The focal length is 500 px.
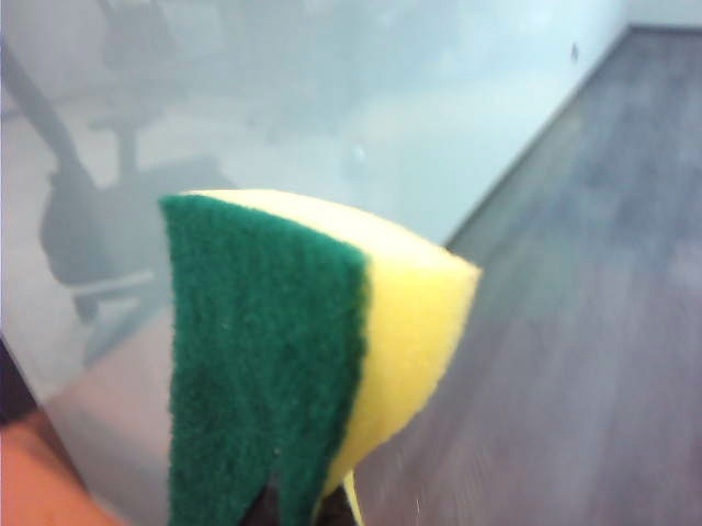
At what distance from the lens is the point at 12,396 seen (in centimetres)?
56.6

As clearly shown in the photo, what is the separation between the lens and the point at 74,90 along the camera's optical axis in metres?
0.548

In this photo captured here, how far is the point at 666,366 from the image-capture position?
1.369m

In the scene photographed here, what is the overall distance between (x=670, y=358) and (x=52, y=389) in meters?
1.472

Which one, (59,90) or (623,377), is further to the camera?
(623,377)

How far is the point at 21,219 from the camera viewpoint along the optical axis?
531mm

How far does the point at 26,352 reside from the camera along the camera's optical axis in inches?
22.43

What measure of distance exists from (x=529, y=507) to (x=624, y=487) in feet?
0.720

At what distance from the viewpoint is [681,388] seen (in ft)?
4.280

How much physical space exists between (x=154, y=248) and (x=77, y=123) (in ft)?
0.646

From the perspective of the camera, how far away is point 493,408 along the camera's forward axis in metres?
1.285

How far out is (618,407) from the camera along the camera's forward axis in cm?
126.6

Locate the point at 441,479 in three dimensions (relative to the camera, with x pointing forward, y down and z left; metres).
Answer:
(1.140, 0.496, -0.192)

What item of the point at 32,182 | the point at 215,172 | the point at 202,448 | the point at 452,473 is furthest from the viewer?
the point at 452,473

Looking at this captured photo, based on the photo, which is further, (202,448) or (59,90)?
(59,90)

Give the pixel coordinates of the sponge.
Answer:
[286,351]

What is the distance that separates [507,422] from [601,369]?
0.337 meters

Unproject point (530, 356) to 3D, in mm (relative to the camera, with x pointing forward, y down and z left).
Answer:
(1425, 271, -493)
